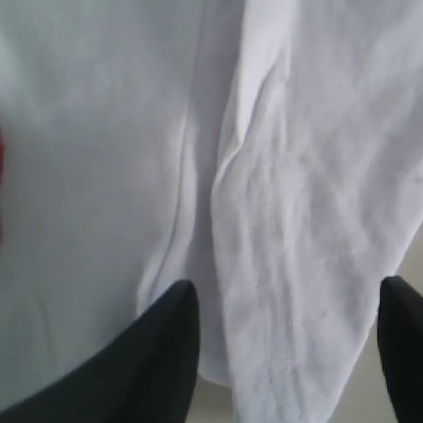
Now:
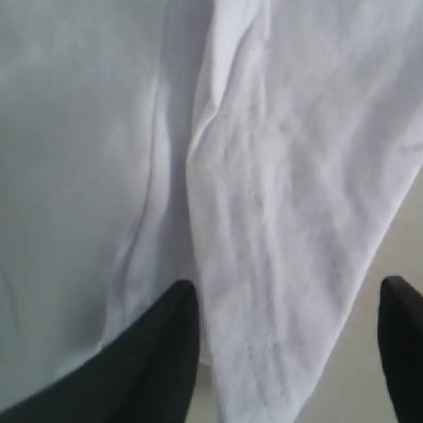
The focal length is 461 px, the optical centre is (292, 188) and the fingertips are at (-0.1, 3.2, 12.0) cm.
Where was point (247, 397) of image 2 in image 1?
[266, 419]
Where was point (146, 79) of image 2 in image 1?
[176, 117]
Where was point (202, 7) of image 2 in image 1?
[228, 51]
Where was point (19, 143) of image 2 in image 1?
[58, 175]
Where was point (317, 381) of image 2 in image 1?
[335, 406]
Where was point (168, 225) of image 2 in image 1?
[194, 251]
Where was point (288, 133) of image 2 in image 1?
[307, 165]
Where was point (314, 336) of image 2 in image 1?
[332, 362]
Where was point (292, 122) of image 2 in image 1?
[311, 154]
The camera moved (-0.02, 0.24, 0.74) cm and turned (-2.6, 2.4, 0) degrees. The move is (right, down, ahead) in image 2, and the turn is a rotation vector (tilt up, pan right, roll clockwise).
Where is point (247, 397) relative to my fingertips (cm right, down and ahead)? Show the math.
In image 1: (266, 419)
Lens distortion: small
Corrected for the turn = (266, 419) rotated by (2.6, -2.4, 0) degrees = (247, 394)
Shift in y = 394 − 397 = -3 px, too small to triangulate
Depth ≈ 15.0 cm
Right of the camera = (x − centre x) × depth / focal length = (247 − 292) × 15.0 / 461 = -1.5 cm
Down from the camera = (y − centre y) × depth / focal length = (397 − 188) × 15.0 / 461 = 6.8 cm
From the fingertips = (right, down, depth) − fingertips = (-1.5, 6.8, 15.0) − (-0.1, 3.2, 12.0) = (-1.4, 3.6, 3.0) cm
Would closing now pinch that exact spot? no
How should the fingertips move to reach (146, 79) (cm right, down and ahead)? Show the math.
In image 1: (176, 117)
Lens distortion: small
Corrected for the turn = (176, 117) rotated by (2.6, -2.4, 0) degrees = (154, 94)
Shift in y = 94 − 79 = 15 px
Pixels from centre = 94 − 188 = -94 px
Depth = (focal length × move down − pixels from centre × move ahead) / shift = (461 × 0.24 − (-94) × 0.74) / 15 = (110.64 − (-69.56)) / 15 = 180.2 / 15 = 12.0 cm
Right of the camera = (x − centre x) × depth / focal length = (146 − 292) × 12.0 / 461 = -3.8 cm
Down from the camera = (y − centre y) × depth / focal length = (79 − 188) × 12.0 / 461 = -2.8 cm
From the fingertips = (right, down, depth) − fingertips = (-3.8, -2.8, 12.0) − (-0.1, 3.2, 12.0) = (-3.7, -6.0, 0.0) cm
Would closing now pinch that exact spot? no
